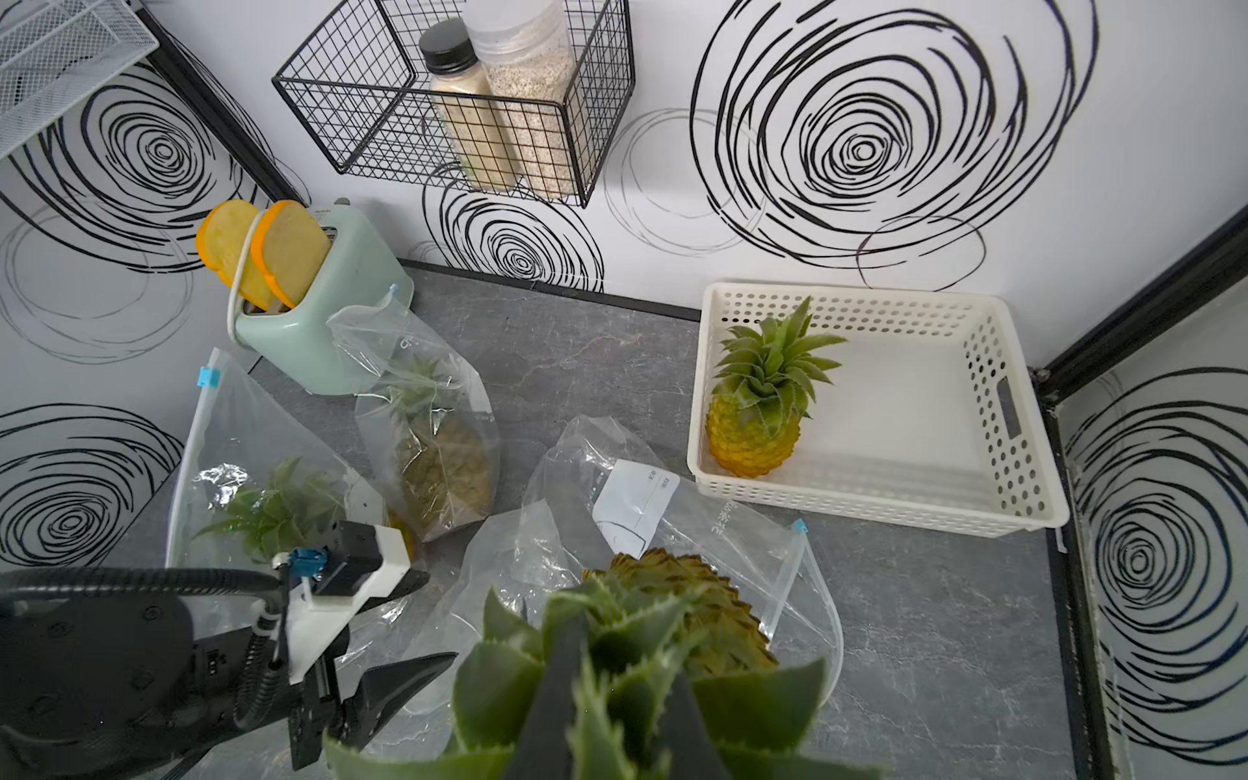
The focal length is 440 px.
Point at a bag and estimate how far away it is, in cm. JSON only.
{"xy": [422, 415], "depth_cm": 49.4}
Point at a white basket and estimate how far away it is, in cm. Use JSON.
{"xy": [925, 442], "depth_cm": 51.1}
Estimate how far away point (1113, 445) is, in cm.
47.4
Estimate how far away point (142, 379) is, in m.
0.652
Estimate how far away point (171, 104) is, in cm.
62.5
